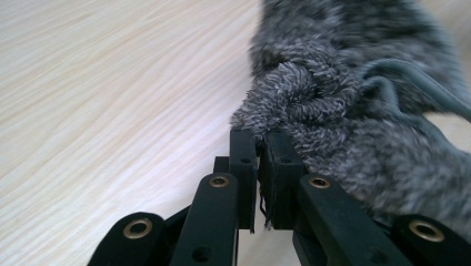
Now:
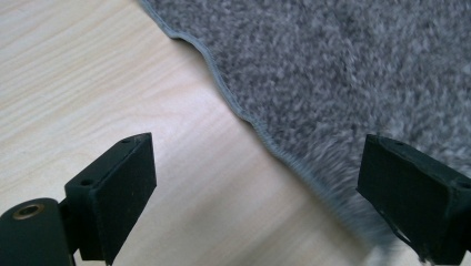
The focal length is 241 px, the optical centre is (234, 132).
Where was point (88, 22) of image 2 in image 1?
[27, 167]
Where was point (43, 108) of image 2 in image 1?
out of view
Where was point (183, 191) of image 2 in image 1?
out of view
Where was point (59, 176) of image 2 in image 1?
out of view
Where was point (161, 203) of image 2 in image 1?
out of view
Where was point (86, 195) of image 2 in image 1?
on the gripper
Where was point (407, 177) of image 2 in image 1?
on the gripper
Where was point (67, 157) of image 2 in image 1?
out of view
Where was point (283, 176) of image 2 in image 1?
out of view
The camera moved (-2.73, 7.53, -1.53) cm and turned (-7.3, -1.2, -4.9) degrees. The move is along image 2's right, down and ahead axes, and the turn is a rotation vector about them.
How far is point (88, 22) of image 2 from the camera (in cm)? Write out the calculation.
Same point in image 1: (27, 167)
Lens distortion: small
With the camera's turn undone = (27, 167) rotated by (7.3, 1.2, 4.9) degrees = (36, 119)
Disparity in y = 119 - 22 = 97 px
Pixels from centre = 119 - 132 = -13 px
Depth = (focal length * move down - pixels from centre * move ahead) / disparity = (241 * 7.53 - (-13) * (-1.53)) / 97 = (1814.73 - 19.89) / 97 = 1794.84 / 97 = 18.5 cm
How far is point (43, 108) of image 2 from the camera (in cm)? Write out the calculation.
Same point in image 1: out of view, so can't triangulate
Depth ≈ 15.3 cm
